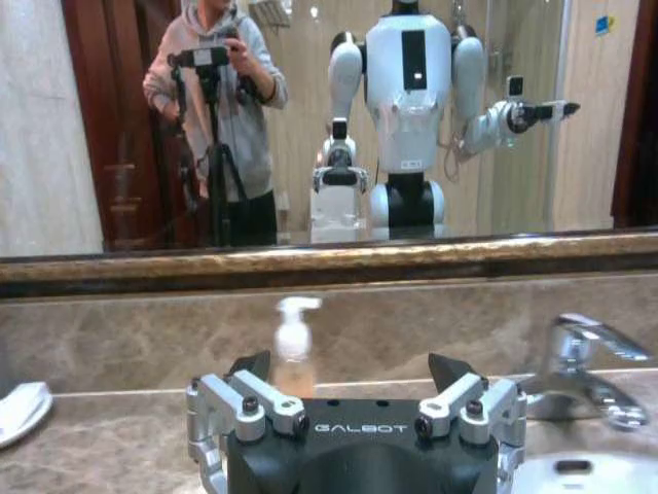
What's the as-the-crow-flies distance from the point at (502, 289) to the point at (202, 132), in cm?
About 108 centimetres.
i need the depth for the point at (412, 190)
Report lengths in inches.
I'd say 35 inches.
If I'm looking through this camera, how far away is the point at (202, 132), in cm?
I'd estimate 117 centimetres.
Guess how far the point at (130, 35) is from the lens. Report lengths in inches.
It's roughly 51 inches from the lens.
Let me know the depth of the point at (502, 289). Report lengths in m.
Looks like 0.40 metres.
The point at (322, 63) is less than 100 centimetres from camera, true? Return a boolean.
false
